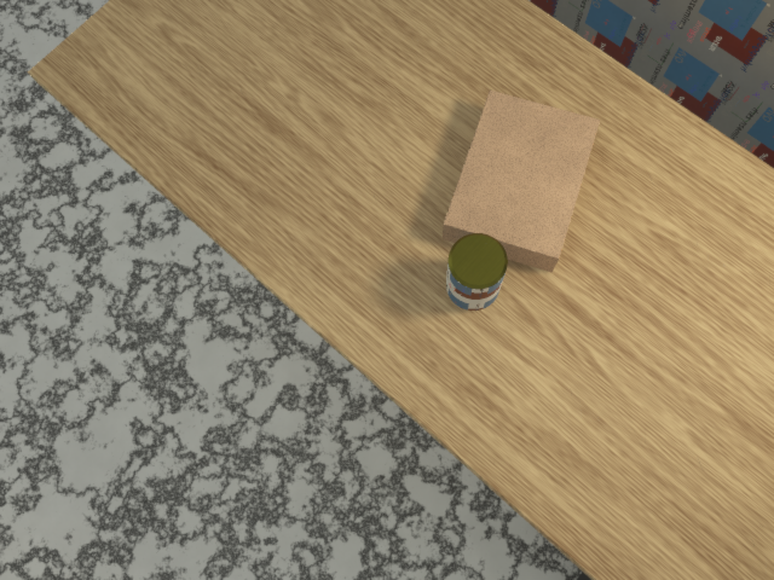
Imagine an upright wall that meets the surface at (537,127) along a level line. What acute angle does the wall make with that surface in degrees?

Roughly 90°

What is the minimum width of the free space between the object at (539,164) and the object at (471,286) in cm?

Roughly 1.5 centimetres

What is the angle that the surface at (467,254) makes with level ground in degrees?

Roughly 0°

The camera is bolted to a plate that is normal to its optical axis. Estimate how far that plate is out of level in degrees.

Roughly 17°

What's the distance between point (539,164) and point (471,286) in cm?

Roughly 21.9 centimetres

